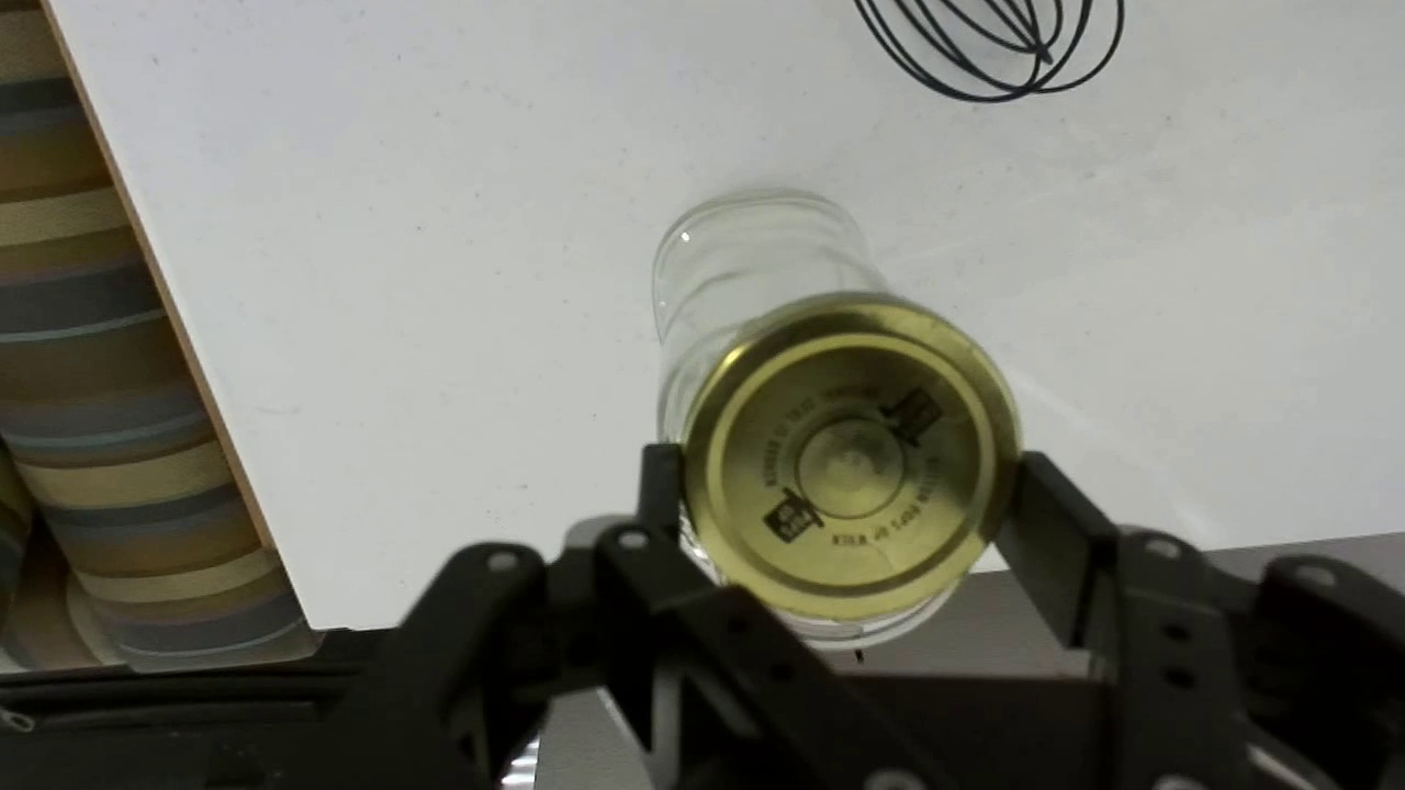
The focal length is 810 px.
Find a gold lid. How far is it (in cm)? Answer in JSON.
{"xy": [812, 384], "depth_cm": 15.0}
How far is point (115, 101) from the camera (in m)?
0.28
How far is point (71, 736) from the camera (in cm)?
70.2
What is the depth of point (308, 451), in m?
0.36
